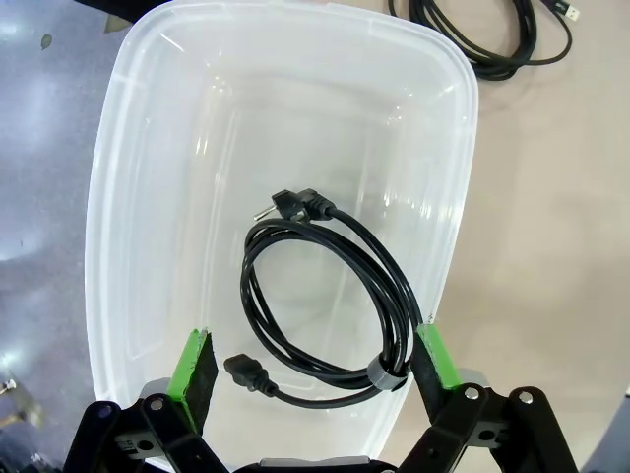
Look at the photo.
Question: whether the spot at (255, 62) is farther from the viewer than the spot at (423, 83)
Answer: Yep.

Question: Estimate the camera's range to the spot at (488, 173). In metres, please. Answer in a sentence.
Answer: Seen from the camera, the spot at (488, 173) lies at a depth of 0.275 metres.

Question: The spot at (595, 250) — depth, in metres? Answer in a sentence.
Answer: From the viewpoint of this photo, the spot at (595, 250) is 0.278 metres away.

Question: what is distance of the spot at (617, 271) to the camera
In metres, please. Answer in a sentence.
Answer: In camera coordinates, the spot at (617, 271) has a depth of 0.279 metres.

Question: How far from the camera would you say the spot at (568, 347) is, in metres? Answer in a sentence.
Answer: From the lens, the spot at (568, 347) is about 0.300 metres away.

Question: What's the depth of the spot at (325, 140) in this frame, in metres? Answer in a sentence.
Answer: In this image, the depth of the spot at (325, 140) is roughly 0.275 metres.

